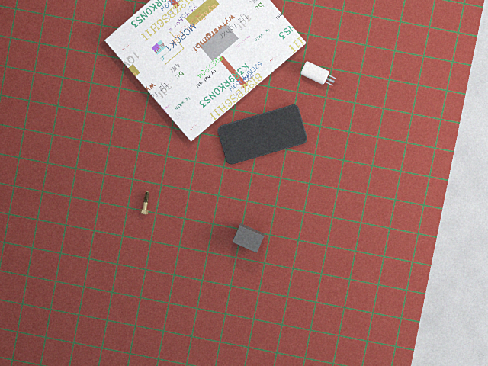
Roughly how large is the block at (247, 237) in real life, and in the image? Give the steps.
Physical size ~ 4.4 cm
Edge pixels: (236, 232), (260, 243)
Size in pixels = sqrt((260 - 236)**2 + (243 - 232)**2) = 26 px
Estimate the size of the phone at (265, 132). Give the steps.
Physical size ~ 14.5 cm
Edge pixels: (221, 146), (302, 122)
Size in pixels = sqrt((302 - 221)**2 + (146 - 122)**2) = 84 px
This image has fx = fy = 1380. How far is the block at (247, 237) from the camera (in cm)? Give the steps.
Depth = focal length * physical size / size in pixels = 1380 * 4.4 / 26 = 233.5 cm
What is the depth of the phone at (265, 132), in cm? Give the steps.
Depth = focal length * physical size / size in pixels = 1380 * 14.5 / 84 = 238.2 cm
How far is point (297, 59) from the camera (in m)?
2.387
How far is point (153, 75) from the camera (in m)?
2.374
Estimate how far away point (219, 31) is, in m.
2.366
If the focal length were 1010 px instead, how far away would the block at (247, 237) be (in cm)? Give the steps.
Depth = focal length * physical size / size in pixels = 1010 * 4.4 / 26 = 170.9 cm
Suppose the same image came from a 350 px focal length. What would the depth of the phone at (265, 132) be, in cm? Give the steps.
Depth = focal length * physical size / size in pixels = 350 * 14.5 / 84 = 60.4 cm
